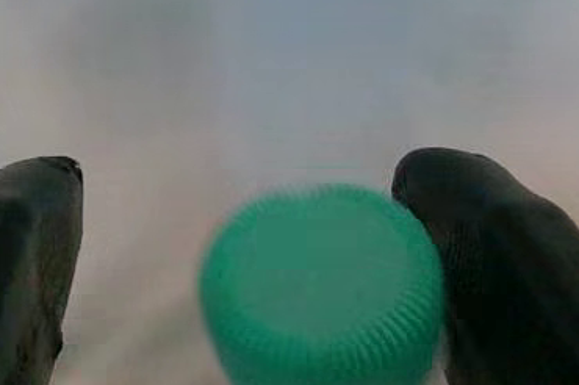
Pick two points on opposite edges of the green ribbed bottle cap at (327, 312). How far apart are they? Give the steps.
Physical size ≈ 3.0 cm
Edge pixels: (209, 329), (442, 297)
Size in the image = √((442 − 209)² + (329 − 297)²) = 235 px
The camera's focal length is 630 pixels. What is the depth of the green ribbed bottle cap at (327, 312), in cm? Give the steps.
Distance from the camera = focal length × physical size / size in the image = 630 × 3.0 / 235 = 8.0 cm
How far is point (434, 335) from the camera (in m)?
0.077
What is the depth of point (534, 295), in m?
0.065
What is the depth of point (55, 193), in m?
0.084
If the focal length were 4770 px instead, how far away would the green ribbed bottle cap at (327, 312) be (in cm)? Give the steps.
Distance from the camera = focal length × physical size / size in the image = 4770 × 3.0 / 235 = 60.9 cm
